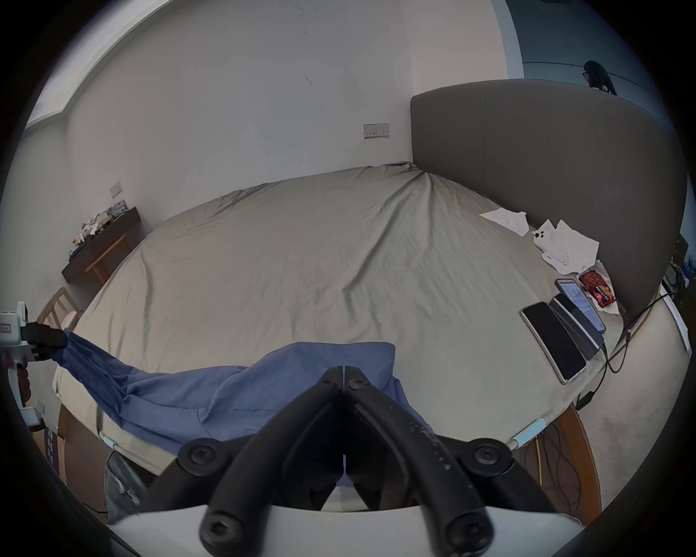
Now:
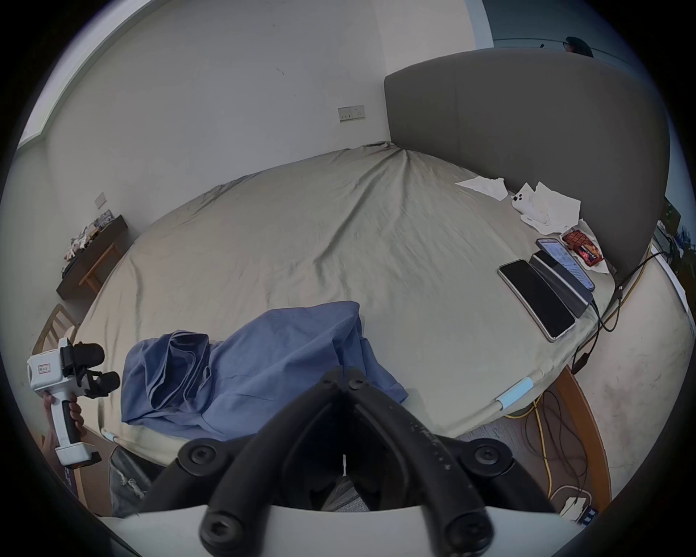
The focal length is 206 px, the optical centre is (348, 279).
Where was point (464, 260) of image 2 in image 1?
[490, 300]
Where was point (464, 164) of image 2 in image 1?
[486, 193]
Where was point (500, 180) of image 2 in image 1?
[522, 213]
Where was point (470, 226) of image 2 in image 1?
[495, 264]
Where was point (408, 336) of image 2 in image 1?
[437, 377]
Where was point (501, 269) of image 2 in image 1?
[524, 311]
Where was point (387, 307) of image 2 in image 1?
[417, 346]
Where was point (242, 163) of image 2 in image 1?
[263, 170]
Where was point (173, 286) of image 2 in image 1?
[187, 294]
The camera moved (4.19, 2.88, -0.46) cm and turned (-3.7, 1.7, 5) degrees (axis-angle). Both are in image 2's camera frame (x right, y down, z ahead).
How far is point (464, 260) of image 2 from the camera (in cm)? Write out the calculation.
In image 1: (490, 300)
Lens distortion: too large to triangulate
Depth by eye: about 32.3 cm
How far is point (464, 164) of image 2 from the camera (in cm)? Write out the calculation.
In image 1: (486, 193)
Lens distortion: too large to triangulate
Depth by eye: about 65.8 cm
